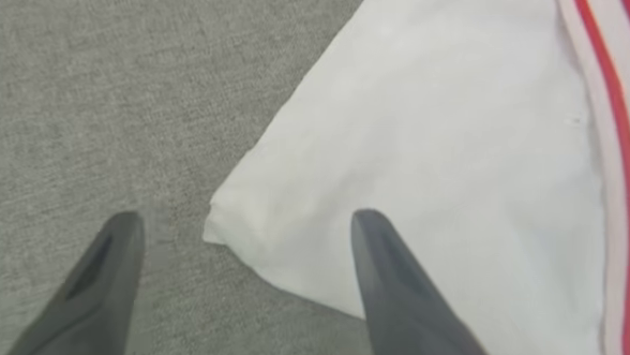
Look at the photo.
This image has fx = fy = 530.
Q1. How far is the spot at pixel (300, 313) from me, looking through this camera in millimetres? Answer in JSON.
A1. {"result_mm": 145}

Q2. What is the distance between the camera and the spot at pixel (557, 353) in millimetres? Answer in JSON.
A2. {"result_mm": 149}

Q3. How long would a straight line from the spot at pixel (449, 241) to the spot at pixel (27, 45) be in millimetres? Answer in JSON.
A3. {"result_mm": 148}

Q4. Tell me how far into the scene the spot at pixel (296, 49) sits, measured from the camera. Report lengths in millimetres. Answer in JSON.
A4. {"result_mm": 177}

Q5. What's the distance between the spot at pixel (494, 70) and the spot at pixel (300, 313) in millimetres? Answer in JSON.
A5. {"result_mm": 98}

Q6. Report the depth value at the spot at pixel (541, 94). Report lengths in millimetres. Answer in JSON.
A6. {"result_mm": 169}

Q7. depth of the spot at pixel (27, 45)
Report lengths in millimetres. Answer in JSON.
A7. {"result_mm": 165}

Q8. Let me know the depth of the spot at pixel (449, 241). Report lengths in millimetres. Answer in JSON.
A8. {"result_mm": 155}

